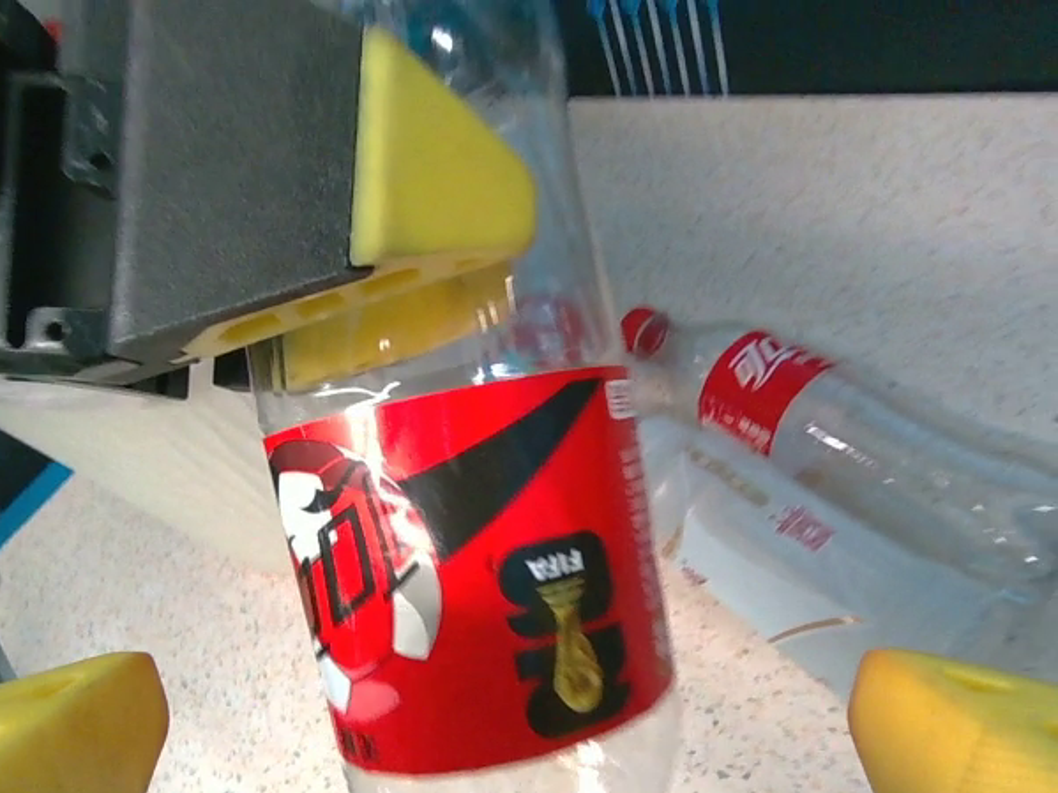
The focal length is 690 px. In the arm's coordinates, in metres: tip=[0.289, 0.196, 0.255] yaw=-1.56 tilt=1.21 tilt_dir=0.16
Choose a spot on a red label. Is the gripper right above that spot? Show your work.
Red label: at (476, 567)
Going straight down, the gripper lands at: (596, 771)
Error right in the image ≈ -0.009 m
Error up in the image ≈ 0.025 m
Image right, in the arm's axes = (cos(yaw), sin(yaw)) = (cos(-1.56), sin(-1.56)) = (0.011, -1.000)
Image up, in the arm's axes = (-sin(yaw), cos(yaw)) = (1.000, 0.011)
Move = error right · image right + error up · image up = -0.009 · (0.011, -1.000) + 0.025 · (1.000, 0.011) = (0.025, 0.009) m
Goal = tip + move = (0.289, 0.196) + (0.025, 0.009) = (0.314, 0.205) m
Length of the move = √(0.025² + 0.009²) = 0.027 m
Lined up (within 0.02 m)? 0.027 ≥ 0.02, so no
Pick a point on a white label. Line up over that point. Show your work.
White label: at (811, 567)
Going straight down, the gripper lands at: (596, 771)
Error right in the image ≈ 0.056 m
Error up in the image ≈ 0.100 m
Image right, in the arm's axes = (cos(yaw), sin(yaw)) = (cos(-1.56), sin(-1.56)) = (0.011, -1.000)
Image up, in the arm's axes = (-sin(yaw), cos(yaw)) = (1.000, 0.011)
Move = error right · image right + error up · image up = 0.056 · (0.011, -1.000) + 0.100 · (1.000, 0.011) = (0.101, -0.055) m
Goal = tip + move = (0.289, 0.196) + (0.101, -0.055) = (0.390, 0.141) m
Length of the move = √(0.101² + (-0.055)²) = 0.115 m
Lined up to begin with (within 0.02 m)? 0.115 ≥ 0.02, so no
